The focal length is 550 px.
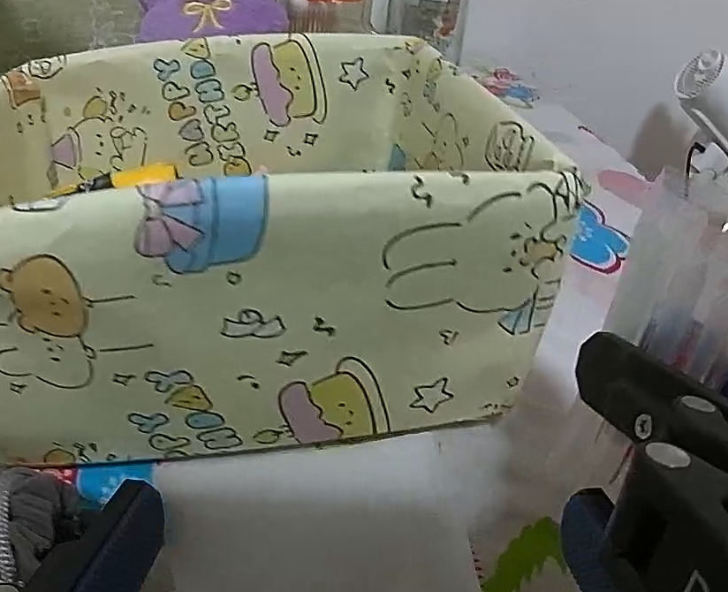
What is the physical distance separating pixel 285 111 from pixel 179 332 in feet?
0.492

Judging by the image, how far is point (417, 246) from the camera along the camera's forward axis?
12.6 centimetres

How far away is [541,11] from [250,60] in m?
0.541

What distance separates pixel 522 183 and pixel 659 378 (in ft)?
0.180

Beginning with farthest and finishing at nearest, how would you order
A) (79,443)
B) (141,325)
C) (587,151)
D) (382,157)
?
(587,151) → (382,157) → (79,443) → (141,325)

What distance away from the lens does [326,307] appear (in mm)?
133

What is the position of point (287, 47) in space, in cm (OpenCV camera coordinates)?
(-3.4, -11.3, 22.6)

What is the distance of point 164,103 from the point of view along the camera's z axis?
22.5 centimetres

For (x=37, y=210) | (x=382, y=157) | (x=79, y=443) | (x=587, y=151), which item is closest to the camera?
(x=37, y=210)

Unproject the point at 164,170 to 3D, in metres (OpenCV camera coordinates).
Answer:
(-0.068, -0.044, 0.175)

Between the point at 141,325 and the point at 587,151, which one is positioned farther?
the point at 587,151

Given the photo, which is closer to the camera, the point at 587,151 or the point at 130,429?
the point at 130,429

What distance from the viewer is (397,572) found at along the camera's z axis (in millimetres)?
142

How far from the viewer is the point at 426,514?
0.520ft

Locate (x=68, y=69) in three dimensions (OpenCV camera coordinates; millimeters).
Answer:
(-132, -104, 204)

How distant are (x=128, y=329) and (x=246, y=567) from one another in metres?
0.075

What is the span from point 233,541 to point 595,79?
0.754 m

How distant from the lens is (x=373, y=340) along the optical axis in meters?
0.144

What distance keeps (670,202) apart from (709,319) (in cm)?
2.7

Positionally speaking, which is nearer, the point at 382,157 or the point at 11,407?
the point at 11,407

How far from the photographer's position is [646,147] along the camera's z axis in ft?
2.535

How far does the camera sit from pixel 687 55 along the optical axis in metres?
0.676

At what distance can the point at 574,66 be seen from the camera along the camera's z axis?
26.21 inches
